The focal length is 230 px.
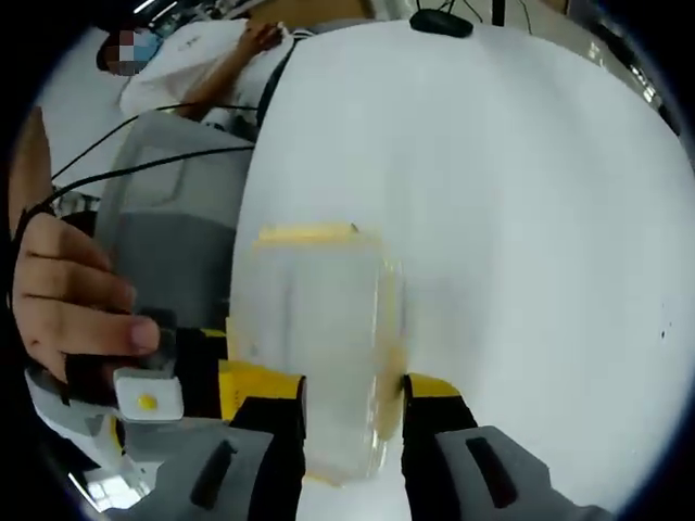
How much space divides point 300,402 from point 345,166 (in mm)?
198

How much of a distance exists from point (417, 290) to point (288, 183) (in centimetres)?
16.7

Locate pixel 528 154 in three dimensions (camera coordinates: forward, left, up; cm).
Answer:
(15.2, -17.1, 10.9)

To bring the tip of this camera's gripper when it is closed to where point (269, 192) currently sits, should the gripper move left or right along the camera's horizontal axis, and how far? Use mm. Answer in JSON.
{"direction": "left", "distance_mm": 100}

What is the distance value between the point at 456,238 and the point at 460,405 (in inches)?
5.23

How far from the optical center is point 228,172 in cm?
24.4

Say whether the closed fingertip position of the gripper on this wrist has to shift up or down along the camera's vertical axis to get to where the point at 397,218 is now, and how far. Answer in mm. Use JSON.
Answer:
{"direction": "up", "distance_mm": 96}

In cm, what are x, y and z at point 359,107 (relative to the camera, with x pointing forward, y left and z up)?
(20.9, -1.0, 17.6)

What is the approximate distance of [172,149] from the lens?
0.586 ft

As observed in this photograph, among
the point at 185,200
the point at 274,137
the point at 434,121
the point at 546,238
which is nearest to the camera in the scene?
the point at 546,238

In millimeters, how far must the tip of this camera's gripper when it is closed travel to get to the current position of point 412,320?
63

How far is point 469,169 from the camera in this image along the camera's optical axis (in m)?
0.171

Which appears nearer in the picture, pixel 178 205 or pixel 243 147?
pixel 178 205

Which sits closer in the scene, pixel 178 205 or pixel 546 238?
pixel 546 238

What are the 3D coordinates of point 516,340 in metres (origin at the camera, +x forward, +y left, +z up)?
(0.147, -0.137, -0.060)

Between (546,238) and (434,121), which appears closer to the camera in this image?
(546,238)

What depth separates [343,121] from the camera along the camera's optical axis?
0.700ft

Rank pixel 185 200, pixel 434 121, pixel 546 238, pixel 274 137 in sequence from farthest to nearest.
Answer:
1. pixel 274 137
2. pixel 185 200
3. pixel 434 121
4. pixel 546 238

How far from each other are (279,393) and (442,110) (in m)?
0.267

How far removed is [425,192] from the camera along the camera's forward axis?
0.597 ft

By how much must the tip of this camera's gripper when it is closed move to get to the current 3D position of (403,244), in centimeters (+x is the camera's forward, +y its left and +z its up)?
(5.6, -3.2, 7.4)

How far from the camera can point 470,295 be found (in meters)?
0.164

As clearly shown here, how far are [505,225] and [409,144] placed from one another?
0.113 meters

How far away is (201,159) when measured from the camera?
0.696 ft

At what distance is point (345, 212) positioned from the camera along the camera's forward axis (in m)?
0.202

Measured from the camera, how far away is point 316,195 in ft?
0.699

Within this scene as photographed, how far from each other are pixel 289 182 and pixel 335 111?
101mm
